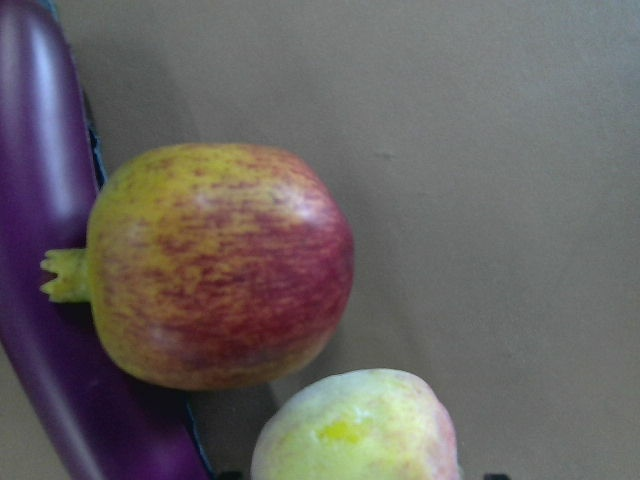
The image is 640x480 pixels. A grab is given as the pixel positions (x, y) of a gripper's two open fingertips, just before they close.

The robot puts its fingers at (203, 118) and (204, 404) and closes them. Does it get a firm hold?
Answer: Yes

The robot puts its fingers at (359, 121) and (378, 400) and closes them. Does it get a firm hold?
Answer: No

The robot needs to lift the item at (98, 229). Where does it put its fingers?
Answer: [[174, 394], [284, 126]]

